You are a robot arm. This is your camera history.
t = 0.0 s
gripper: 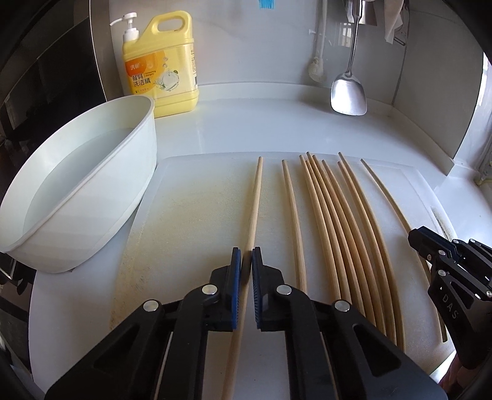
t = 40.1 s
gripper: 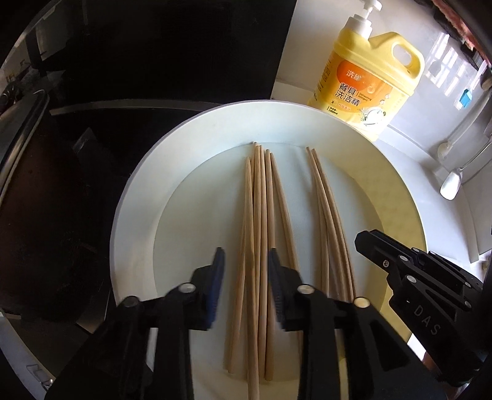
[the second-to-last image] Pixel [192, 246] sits 13.8 cm from the camera.
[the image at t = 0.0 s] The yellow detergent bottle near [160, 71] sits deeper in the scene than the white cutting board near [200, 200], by 8.2 cm.
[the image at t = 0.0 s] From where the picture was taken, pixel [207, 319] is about 6.4 cm away.
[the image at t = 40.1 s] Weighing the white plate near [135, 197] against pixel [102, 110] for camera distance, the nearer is the white plate near [135, 197].
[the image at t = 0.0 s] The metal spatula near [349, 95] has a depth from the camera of 30.7 cm.
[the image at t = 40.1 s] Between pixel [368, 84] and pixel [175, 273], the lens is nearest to pixel [175, 273].
